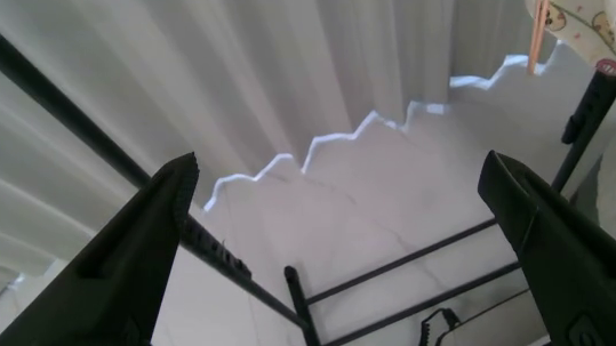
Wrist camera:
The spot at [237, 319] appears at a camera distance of 1164 mm.
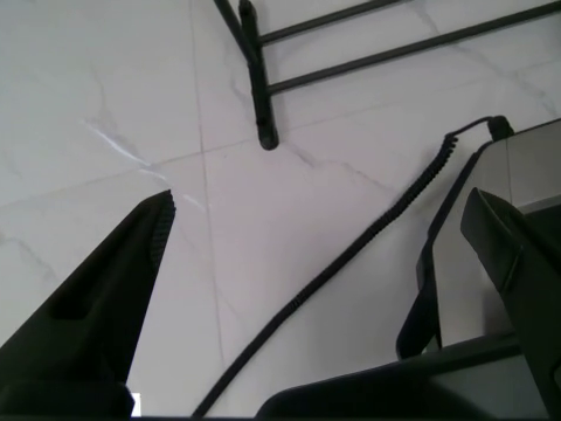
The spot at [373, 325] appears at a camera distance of 705 mm.
